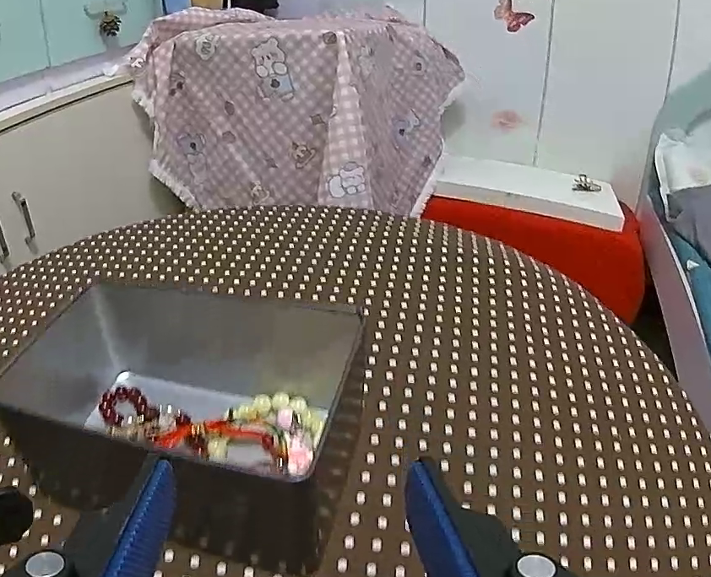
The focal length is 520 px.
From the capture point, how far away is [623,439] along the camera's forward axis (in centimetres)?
24.9

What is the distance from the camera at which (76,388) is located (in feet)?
0.769

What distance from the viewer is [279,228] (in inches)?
17.31

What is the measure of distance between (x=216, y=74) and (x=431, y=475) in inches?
42.39

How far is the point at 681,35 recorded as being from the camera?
3.969 feet

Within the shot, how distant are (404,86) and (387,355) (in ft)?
3.588

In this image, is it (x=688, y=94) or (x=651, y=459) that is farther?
(x=688, y=94)

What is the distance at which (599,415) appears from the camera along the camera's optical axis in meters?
0.265

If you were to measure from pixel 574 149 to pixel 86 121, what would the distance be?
4.532 ft

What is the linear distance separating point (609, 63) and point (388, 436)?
1.548 meters

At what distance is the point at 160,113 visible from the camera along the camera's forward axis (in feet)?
3.455

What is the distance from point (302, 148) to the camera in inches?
40.42

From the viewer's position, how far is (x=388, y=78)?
3.776 feet

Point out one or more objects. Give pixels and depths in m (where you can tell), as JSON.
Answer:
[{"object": "grey metal box", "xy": [340, 369]}, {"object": "pale green bead bracelet", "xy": [281, 416]}, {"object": "dark red bead bracelet", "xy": [125, 407]}, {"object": "brown dotted cloth", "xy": [543, 378], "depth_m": 0.289}]

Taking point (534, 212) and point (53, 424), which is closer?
point (53, 424)

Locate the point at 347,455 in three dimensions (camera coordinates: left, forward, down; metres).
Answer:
(0.003, 0.213, 0.070)

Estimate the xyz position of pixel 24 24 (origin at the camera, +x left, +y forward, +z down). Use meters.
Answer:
(0.617, 0.773, -0.542)

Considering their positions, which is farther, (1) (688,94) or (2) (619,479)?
(1) (688,94)
